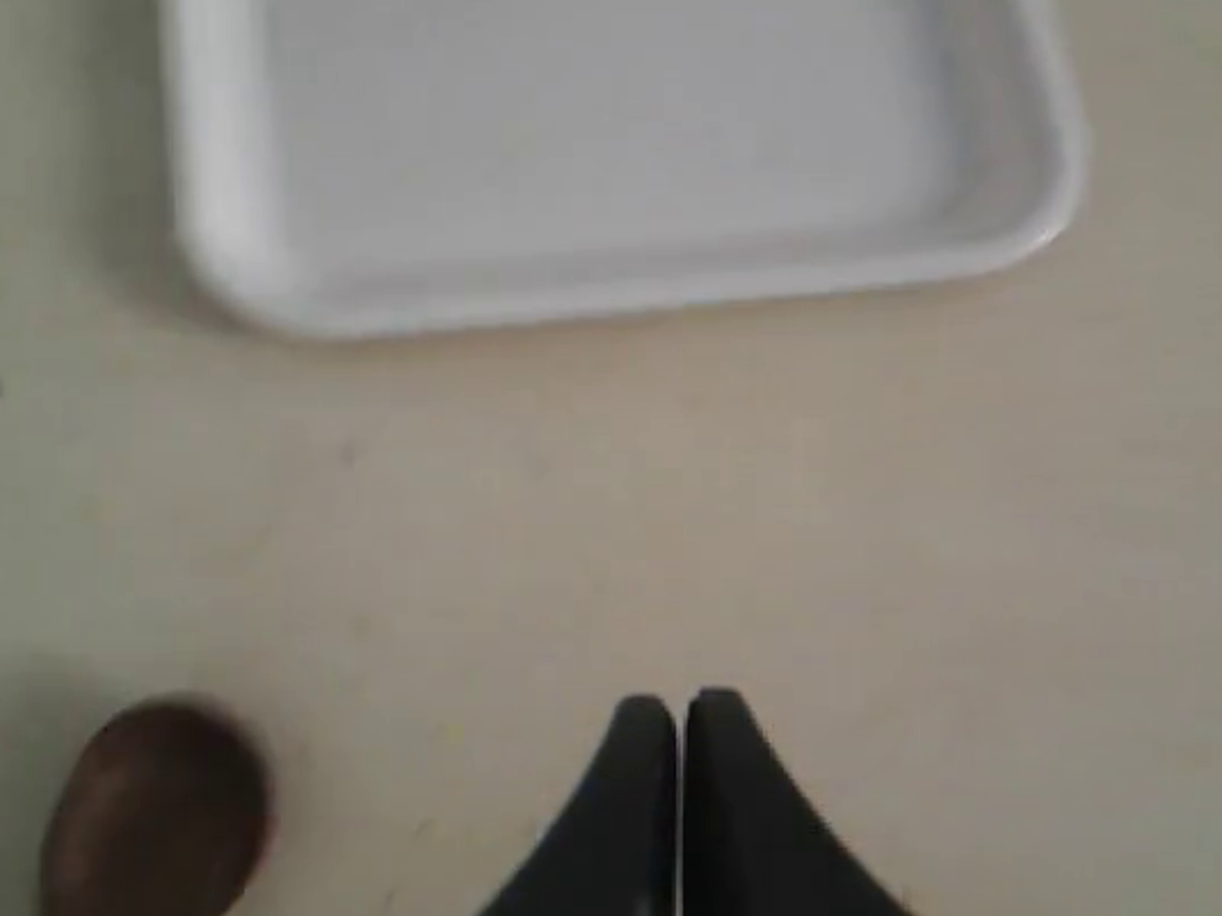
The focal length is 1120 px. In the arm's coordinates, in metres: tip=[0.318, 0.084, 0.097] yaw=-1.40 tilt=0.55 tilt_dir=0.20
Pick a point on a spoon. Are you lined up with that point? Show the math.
Spoon: pixel (158, 830)
Spot straight below the gripper: (673, 737)
Error right in the image ≈ -0.092 m
Error up in the image ≈ -0.017 m
Image right, in the arm's axes = (cos(yaw), sin(yaw)) = (cos(-1.40), sin(-1.40)) = (0.170, -0.985)
Image up, in the arm's axes = (-sin(yaw), cos(yaw)) = (0.985, 0.170)
Move = error right · image right + error up · image up = -0.092 · (0.170, -0.985) + (-0.017) · (0.985, 0.170) = (-0.032, 0.088) m
Target = tip + move = (0.318, 0.084) + (-0.032, 0.088) = (0.286, 0.172) m
Distance to move = √((-0.032)² + 0.088²) = 0.094 m
Lined up (within 0.02 m)? 0.094 ≥ 0.02, so no
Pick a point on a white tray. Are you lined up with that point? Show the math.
White tray: pixel (416, 151)
Spot straight below the gripper: (673, 737)
Error right in the image ≈ -0.059 m
Error up in the image ≈ 0.128 m
Image right, in the arm's axes = (cos(yaw), sin(yaw)) = (cos(-1.40), sin(-1.40)) = (0.170, -0.985)
Image up, in the arm's axes = (-sin(yaw), cos(yaw)) = (0.985, 0.170)
Move = error right · image right + error up · image up = -0.059 · (0.170, -0.985) + 0.128 · (0.985, 0.170) = (0.116, 0.080) m
Target = tip + move = (0.318, 0.084) + (0.116, 0.080) = (0.434, 0.164) m
Distance to move = √(0.116² + 0.080²) = 0.141 m
Lined up (within 0.02 m)? 0.141 ≥ 0.02, so no
